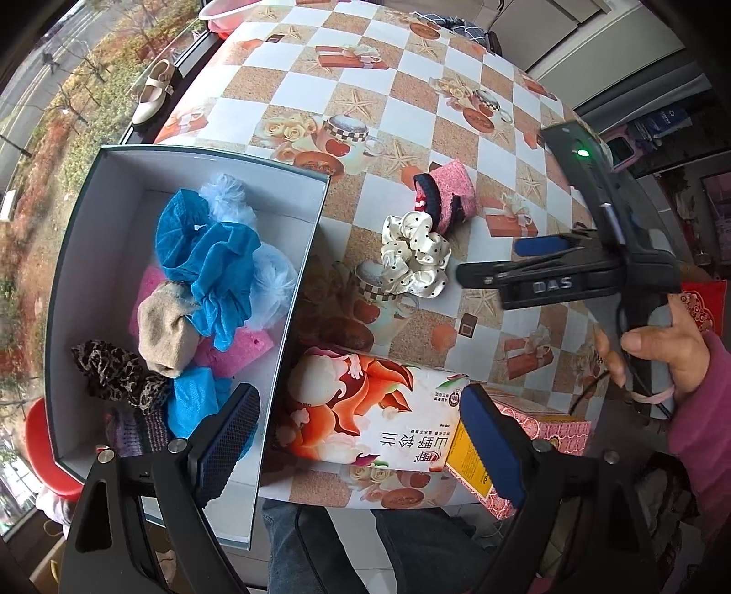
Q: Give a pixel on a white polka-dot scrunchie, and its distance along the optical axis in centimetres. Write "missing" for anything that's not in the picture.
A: (414,257), 24.5 centimeters
